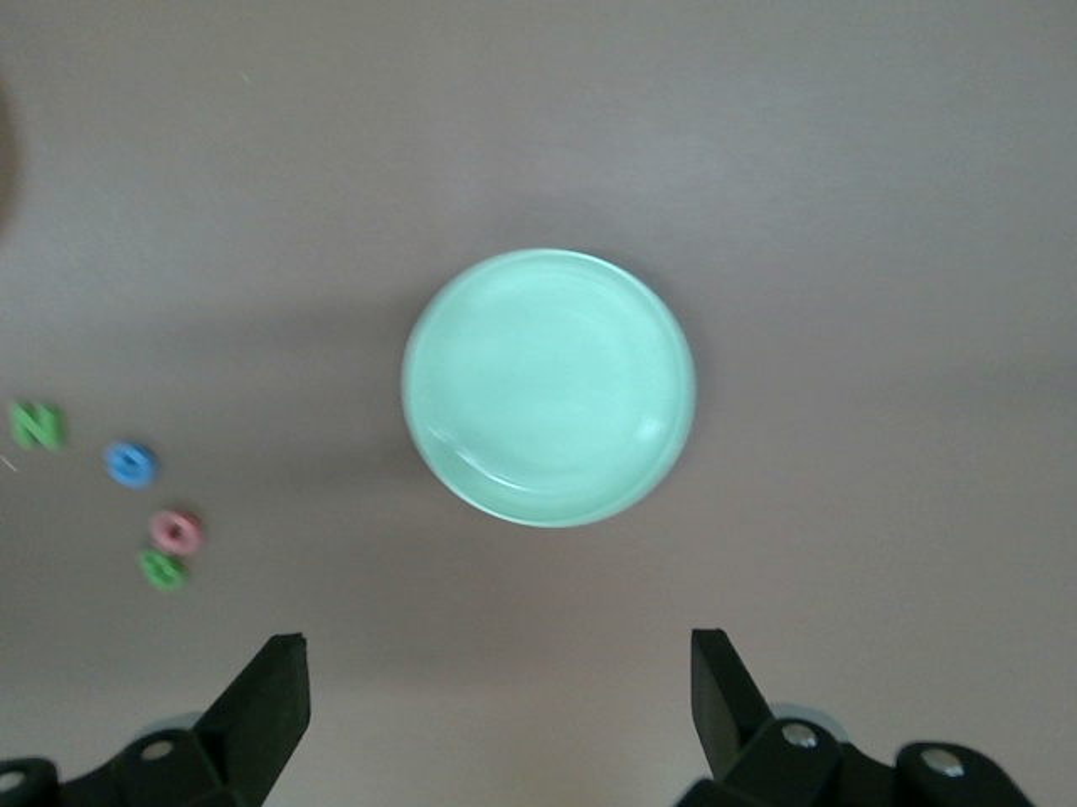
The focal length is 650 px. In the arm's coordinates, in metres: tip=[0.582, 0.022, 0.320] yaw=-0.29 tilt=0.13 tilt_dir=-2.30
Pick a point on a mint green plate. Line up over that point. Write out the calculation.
Mint green plate: pixel (551, 379)
Spot straight below the gripper: (547, 384)
Gap right in the image ≈ 0.003 m
Gap up in the image ≈ 0.004 m
Image right, in the arm's axes = (cos(yaw), sin(yaw)) = (cos(-0.29), sin(-0.29)) = (0.958, -0.286)
Image up, in the arm's axes = (-sin(yaw), cos(yaw)) = (0.286, 0.958)
Move = gap right × image right + gap up × image up = 0.003 × (0.958, -0.286) + 0.004 × (0.286, 0.958) = (0.004, 0.003) m
Target = tip + move = (0.582, 0.022) + (0.004, 0.003) = (0.586, 0.025) m
Length of the move = √(0.004² + 0.003²) = 0.005 m
Lined up to begin with (within 0.02 m)? 0.005 < 0.02, so yes
